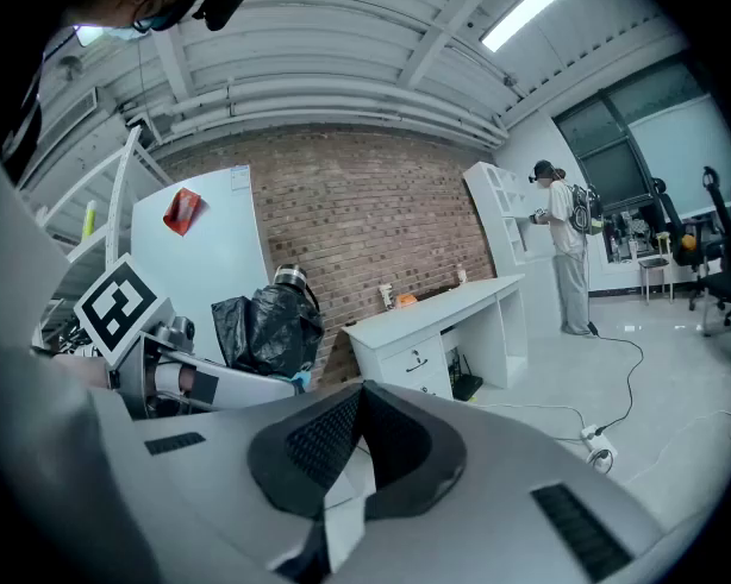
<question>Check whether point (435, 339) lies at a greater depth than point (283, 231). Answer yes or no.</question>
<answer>no</answer>
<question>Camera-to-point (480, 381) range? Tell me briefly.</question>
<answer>Maybe 1117 millimeters.</answer>
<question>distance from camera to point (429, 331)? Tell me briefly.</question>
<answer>Close to 756 millimeters.</answer>
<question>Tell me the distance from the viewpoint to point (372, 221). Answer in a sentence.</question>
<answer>Its depth is about 1317 millimeters.</answer>
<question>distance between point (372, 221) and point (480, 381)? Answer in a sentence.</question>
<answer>They're about 1453 millimeters apart.</answer>
